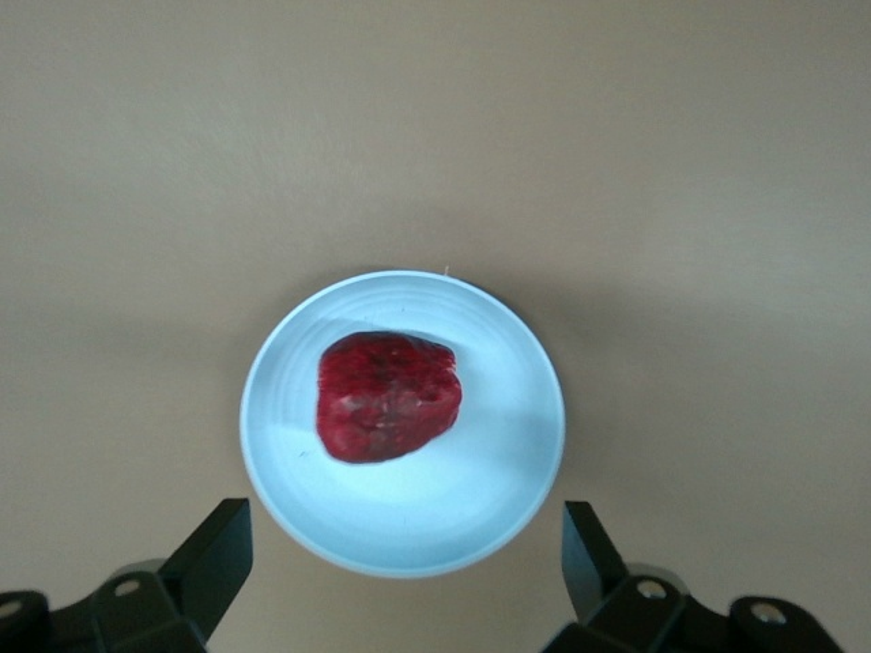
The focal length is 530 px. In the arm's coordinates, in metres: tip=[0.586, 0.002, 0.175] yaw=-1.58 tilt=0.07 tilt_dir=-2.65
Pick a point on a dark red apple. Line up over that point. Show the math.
Dark red apple: at (388, 387)
Going straight down, the gripper lands at: (413, 418)
Offset right in the picture: about -0.012 m
Offset up in the picture: about 0.018 m
Picture right, in the arm's axes = (cos(yaw), sin(yaw)) = (cos(-1.58), sin(-1.58)) = (-0.009, -1.000)
Picture up, in the arm's axes = (-sin(yaw), cos(yaw)) = (1.000, -0.009)
Move = offset right * picture right + offset up * picture up = -0.012 * (-0.009, -1.000) + 0.018 * (1.000, -0.009) = (0.018, 0.012) m
New position = tip + move = (0.586, 0.002) + (0.018, 0.012) = (0.604, 0.014) m
Length of the move = sqrt(0.018^2 + 0.012^2) = 0.022 m
Lined up before the move (within 0.02 m)? 0.022 >= 0.02, so no
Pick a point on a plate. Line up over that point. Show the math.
Plate: at (430, 510)
Going straight down, the gripper lands at: (413, 418)
Offset right in the picture: about 0.009 m
Offset up in the picture: about -0.086 m
Picture right, in the arm's axes = (cos(yaw), sin(yaw)) = (cos(-1.58), sin(-1.58)) = (-0.009, -1.000)
Picture up, in the arm's axes = (-sin(yaw), cos(yaw)) = (1.000, -0.009)
Move = offset right * picture right + offset up * picture up = 0.009 * (-0.009, -1.000) + (-0.086) * (1.000, -0.009) = (-0.086, -0.008) m
New position = tip + move = (0.586, 0.002) + (-0.086, -0.008) = (0.500, -0.006) m
Length of the move = sqrt((-0.086)^2 + (-0.008)^2) = 0.086 m
Lined up before the move (within 0.02 m)? 0.086 >= 0.02, so no
